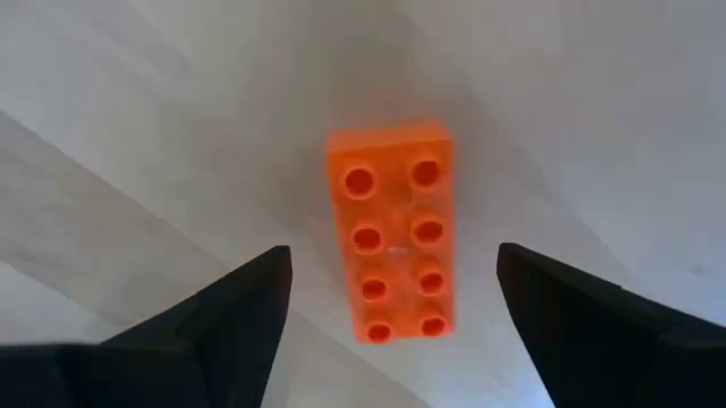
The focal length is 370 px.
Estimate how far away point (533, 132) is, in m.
0.105
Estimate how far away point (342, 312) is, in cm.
13.1
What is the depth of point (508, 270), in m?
0.100
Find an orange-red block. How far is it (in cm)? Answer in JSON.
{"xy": [390, 231], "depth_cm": 10.2}
